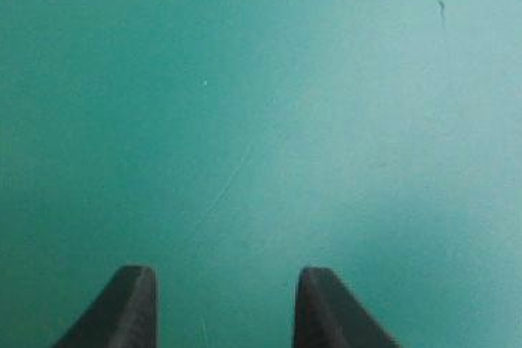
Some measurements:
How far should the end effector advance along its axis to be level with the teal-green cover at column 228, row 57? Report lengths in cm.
Approximately 17.9 cm.
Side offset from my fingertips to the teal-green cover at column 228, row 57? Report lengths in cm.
0.3 cm to the right.
